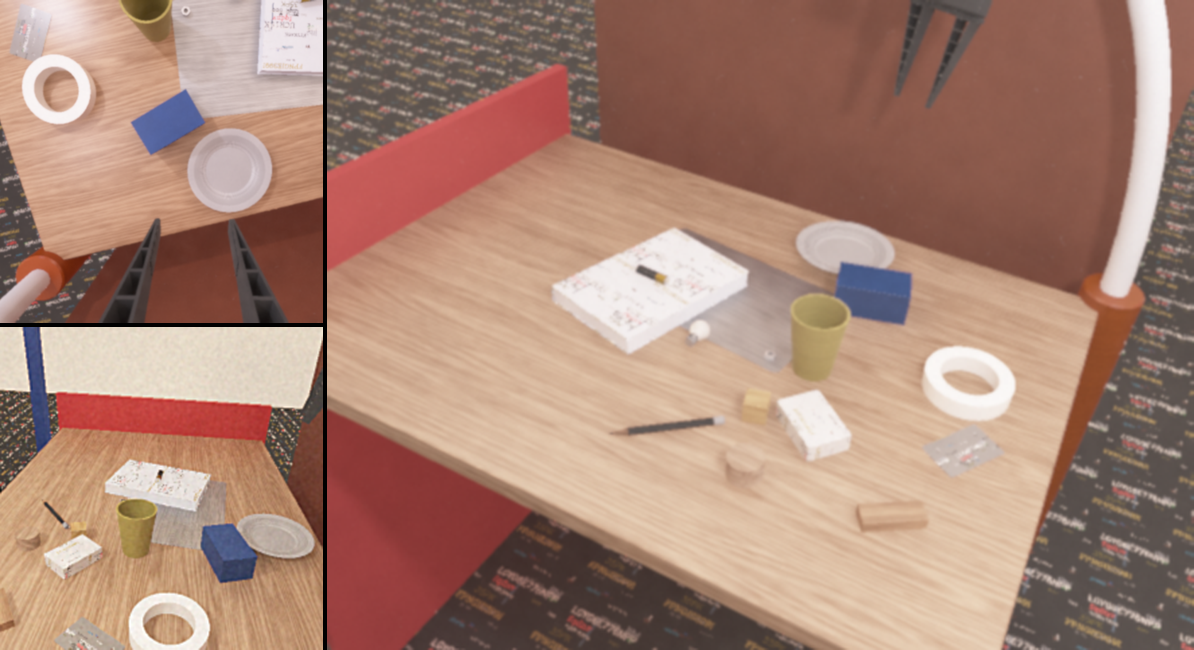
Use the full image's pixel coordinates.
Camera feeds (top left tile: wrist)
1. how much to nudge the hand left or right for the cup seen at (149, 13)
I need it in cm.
For the cup seen at (149, 13): 7.9 cm left.
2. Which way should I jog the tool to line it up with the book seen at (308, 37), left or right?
Right, no doubt.
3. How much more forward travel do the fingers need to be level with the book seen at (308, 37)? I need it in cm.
Approx. 31.2 cm.
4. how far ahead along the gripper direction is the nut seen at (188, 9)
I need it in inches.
That'd be 13.5 in.
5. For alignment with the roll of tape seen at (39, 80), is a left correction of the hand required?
Yes.
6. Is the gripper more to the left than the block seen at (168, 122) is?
No.
